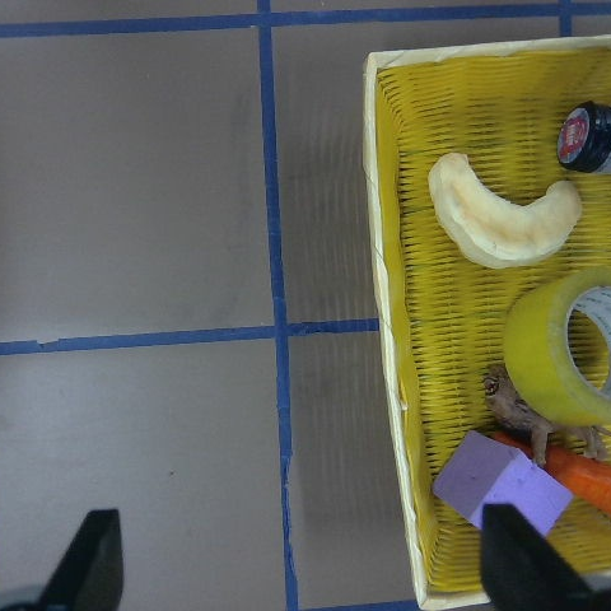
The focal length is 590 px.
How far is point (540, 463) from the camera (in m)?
0.419
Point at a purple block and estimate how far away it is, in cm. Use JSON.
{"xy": [502, 480], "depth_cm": 40.5}
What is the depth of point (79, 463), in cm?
46.4
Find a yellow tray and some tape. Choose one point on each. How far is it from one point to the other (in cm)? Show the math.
Yellow tray: pixel (393, 318), depth ≈ 40.5 cm
Tape: pixel (537, 359), depth ≈ 40.4 cm
Offset in the image plane ≈ 10.2 cm
Depth offset = 40.5 − 40.4 = 0.1 cm
Straight-line distance = √(offset in the image plane² + depth offset²) = √(10.2² + 0.1²) = 10.2 cm
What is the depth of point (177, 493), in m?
0.470
